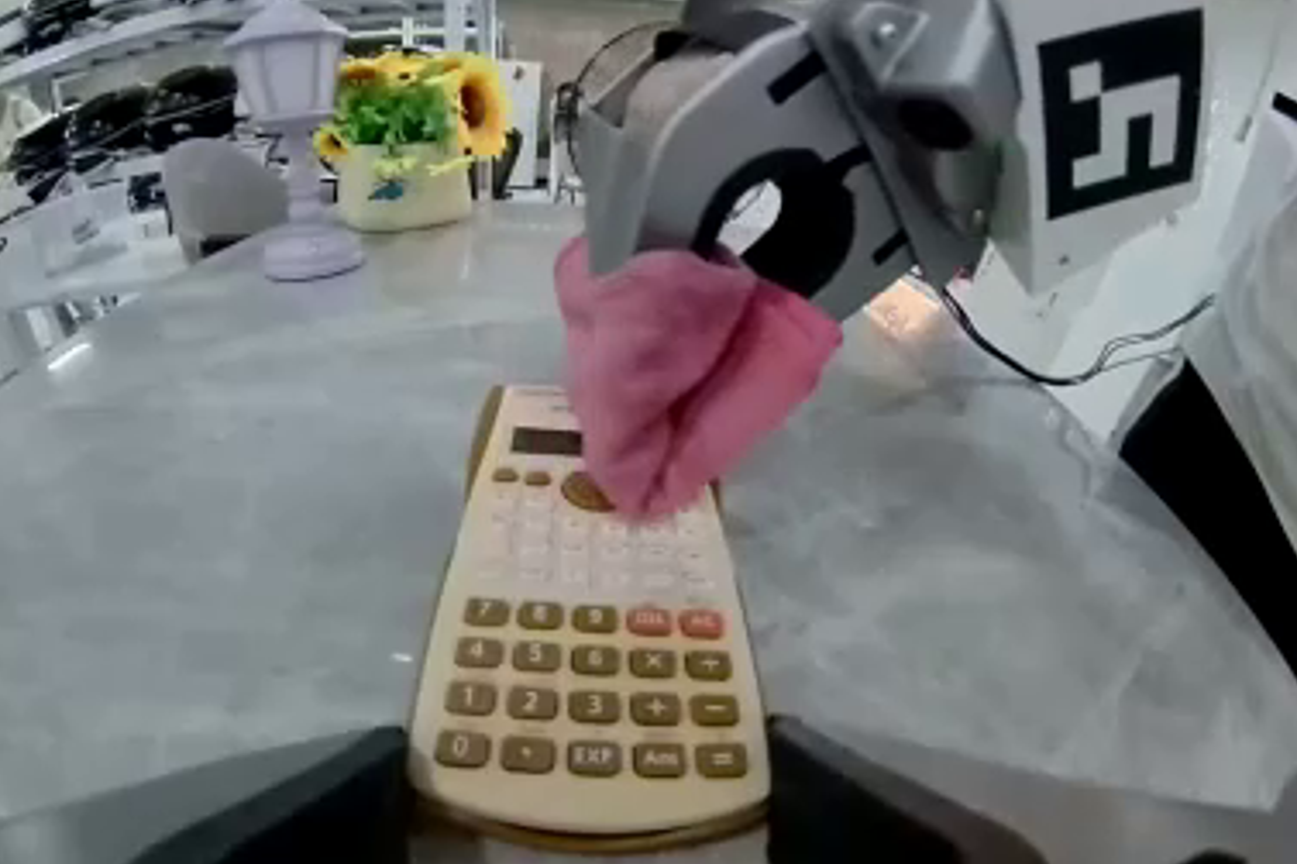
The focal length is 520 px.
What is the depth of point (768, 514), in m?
0.17
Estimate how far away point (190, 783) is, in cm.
8.9
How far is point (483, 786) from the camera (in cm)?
8.5
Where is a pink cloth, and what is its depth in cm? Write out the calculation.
Location: (693, 352)
Edge pixels: (673, 509), (701, 259)
Size in the image = √((701 - 673)² + (509 - 259)²) = 252 px
Physical size ≈ 6.4 cm
Depth = focal length × physical size / size in the image = 520 × 6.4 / 252 = 13.2 cm
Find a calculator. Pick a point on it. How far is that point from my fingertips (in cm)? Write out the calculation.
Where the fingertips would meet: pixel (613, 717), depth ≈ 11.0 cm
Calculator: pixel (586, 703), depth ≈ 9.8 cm
Ahead = object depth - fingertip depth = 9.8 - 11.0 = -1.2 cm
Right of the fingertips ≈ -0.6 cm
Down from the fingertips ≈ -0.9 cm
Total distance = √(ahead² + right² + down²) = √((-1.2)² + (-0.6)² + (-0.9)²) = 1.6 cm
